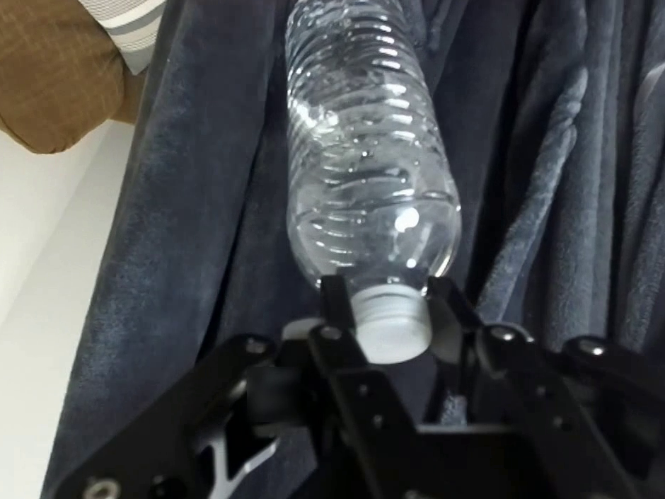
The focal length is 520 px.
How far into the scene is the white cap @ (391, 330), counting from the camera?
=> The distance between the lens and the white cap @ (391, 330) is 15.8 centimeters.
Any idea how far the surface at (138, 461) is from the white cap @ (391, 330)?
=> The 3D distance between the surface at (138, 461) and the white cap @ (391, 330) comes to 9.0 centimeters.
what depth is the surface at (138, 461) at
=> The surface at (138, 461) has a depth from the camera of 8.3 centimeters.
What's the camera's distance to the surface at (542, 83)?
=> Looking through the camera, the surface at (542, 83) is about 35.6 centimeters away.
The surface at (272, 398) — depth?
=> The depth of the surface at (272, 398) is 11.7 centimeters.
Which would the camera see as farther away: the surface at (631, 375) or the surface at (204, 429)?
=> Comparing the surface at (631, 375) with the surface at (204, 429), the object at greater depth is the surface at (631, 375).
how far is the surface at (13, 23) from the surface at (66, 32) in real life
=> The surface at (66, 32) and the surface at (13, 23) sit about 9.7 centimeters from each other.
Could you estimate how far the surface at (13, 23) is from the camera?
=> The image puts the surface at (13, 23) at a depth of 93.0 centimeters.
